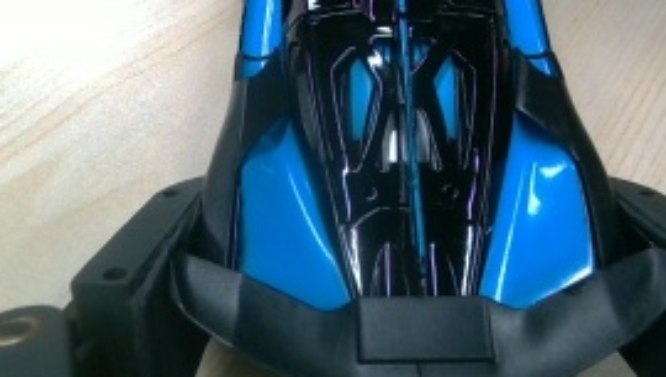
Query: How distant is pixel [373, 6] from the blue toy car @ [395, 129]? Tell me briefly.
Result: Somewhere around 22 millimeters.
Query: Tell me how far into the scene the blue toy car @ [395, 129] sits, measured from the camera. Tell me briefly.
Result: Around 79 millimeters.
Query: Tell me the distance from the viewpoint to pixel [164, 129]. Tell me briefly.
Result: Pixel [164, 129] sits about 125 millimeters away.
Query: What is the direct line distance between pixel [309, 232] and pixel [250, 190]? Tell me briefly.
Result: Somewhere around 11 millimeters.
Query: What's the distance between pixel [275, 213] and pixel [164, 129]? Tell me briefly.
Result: They're about 60 millimeters apart.
